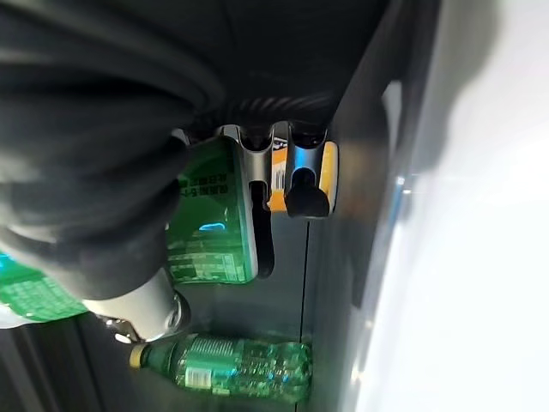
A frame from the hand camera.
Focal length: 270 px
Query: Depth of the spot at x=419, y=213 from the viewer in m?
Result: 0.067
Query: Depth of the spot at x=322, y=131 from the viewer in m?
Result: 0.094
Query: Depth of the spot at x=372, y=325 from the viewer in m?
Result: 0.130
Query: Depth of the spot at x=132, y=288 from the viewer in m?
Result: 0.066
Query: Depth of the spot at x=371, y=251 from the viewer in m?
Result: 0.132
